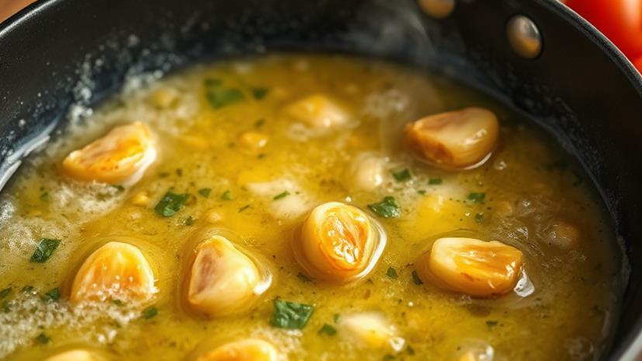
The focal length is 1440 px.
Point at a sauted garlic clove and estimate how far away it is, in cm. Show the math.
Location: (473, 265)
Edges: (427, 261), (519, 271)
Size in the image = √((519 - 427)² + (271 - 261)²) = 93 px
Physical size ≈ 2.9 cm
Distance = focal length · physical size / size in the image = 1440 · 2.9 / 93 = 44.9 cm
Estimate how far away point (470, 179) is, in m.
0.496
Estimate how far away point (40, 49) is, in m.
0.497
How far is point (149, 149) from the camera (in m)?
0.502
